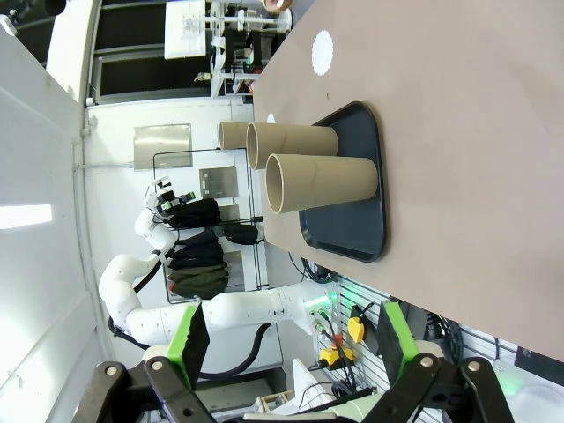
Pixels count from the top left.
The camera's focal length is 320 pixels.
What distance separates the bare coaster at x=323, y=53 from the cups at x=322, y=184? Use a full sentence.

The distance from the bare coaster at x=323, y=53 to the cups at x=322, y=184 is 12.9 inches.

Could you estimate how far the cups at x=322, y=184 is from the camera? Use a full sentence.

The distance between the lens and the cups at x=322, y=184 is 17.3 inches.

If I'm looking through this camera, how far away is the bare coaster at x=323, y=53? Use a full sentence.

The camera's distance to the bare coaster at x=323, y=53 comes out to 23.2 inches.

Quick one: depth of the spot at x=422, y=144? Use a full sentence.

From the viewpoint of this photo, the spot at x=422, y=144 is 14.9 inches away.

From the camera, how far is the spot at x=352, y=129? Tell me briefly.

The spot at x=352, y=129 sits 20.9 inches from the camera.

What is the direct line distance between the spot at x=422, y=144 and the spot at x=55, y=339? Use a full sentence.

From the spot at x=422, y=144 to the spot at x=55, y=339 it is 122.6 inches.

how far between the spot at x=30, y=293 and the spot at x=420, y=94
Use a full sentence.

As the crow flies, the spot at x=30, y=293 to the spot at x=420, y=94 is 113.4 inches.

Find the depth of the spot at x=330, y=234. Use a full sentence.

Along the camera's viewing axis, the spot at x=330, y=234 is 26.0 inches out.

